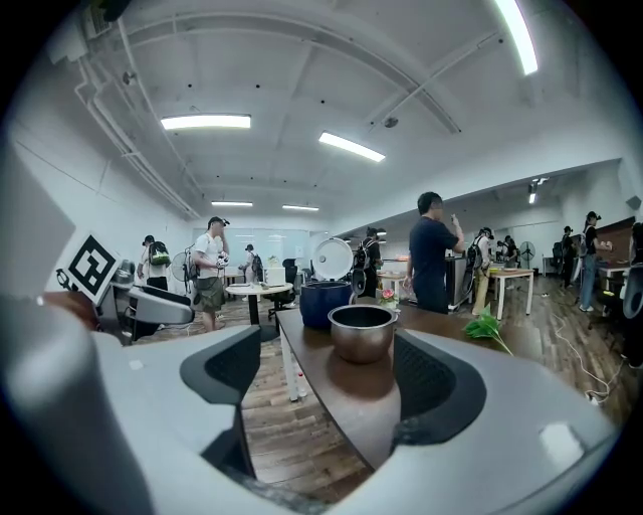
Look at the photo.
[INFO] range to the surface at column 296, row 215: 5.95m.
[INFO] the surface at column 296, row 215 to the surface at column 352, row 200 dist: 2.27m.
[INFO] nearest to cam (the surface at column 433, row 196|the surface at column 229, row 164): The surface at column 433, row 196.
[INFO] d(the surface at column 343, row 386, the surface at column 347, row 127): 3.62m.
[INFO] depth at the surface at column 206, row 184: 3.89m.
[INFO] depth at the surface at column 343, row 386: 0.32m.
